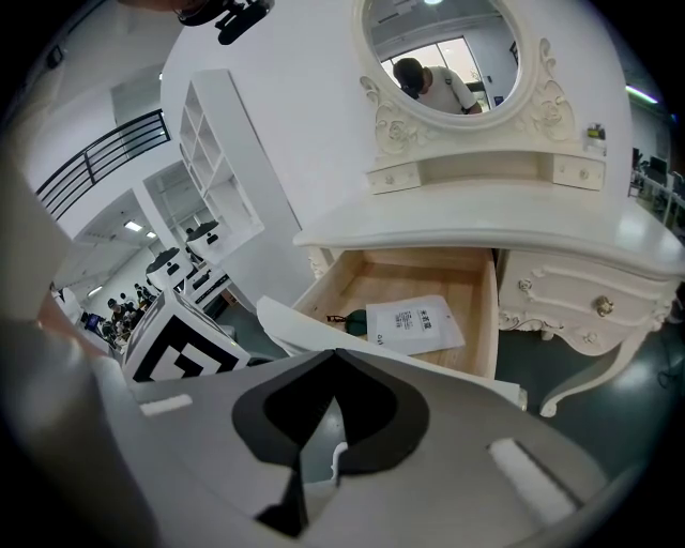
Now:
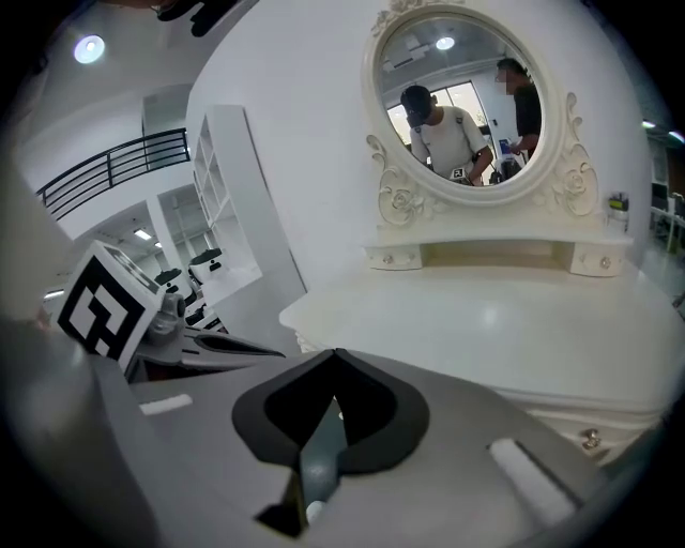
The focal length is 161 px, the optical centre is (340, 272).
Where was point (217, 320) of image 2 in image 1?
[226, 276]
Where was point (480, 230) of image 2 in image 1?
[466, 147]
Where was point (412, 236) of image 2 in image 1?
[409, 158]
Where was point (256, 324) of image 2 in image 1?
[266, 275]
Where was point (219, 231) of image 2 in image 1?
[214, 199]
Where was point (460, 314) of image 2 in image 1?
[455, 201]
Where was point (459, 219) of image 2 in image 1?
[449, 144]
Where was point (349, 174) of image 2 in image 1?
[344, 115]
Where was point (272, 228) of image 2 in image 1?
[270, 181]
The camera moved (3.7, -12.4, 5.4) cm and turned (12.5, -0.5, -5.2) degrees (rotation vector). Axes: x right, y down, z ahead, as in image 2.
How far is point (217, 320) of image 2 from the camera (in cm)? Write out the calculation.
In image 1: (226, 276)
Lens distortion: too large to triangulate
Depth ≈ 71.4 cm
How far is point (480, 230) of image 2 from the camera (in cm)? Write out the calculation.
In image 1: (466, 147)
Lens distortion: too large to triangulate
Depth ≈ 27.7 cm
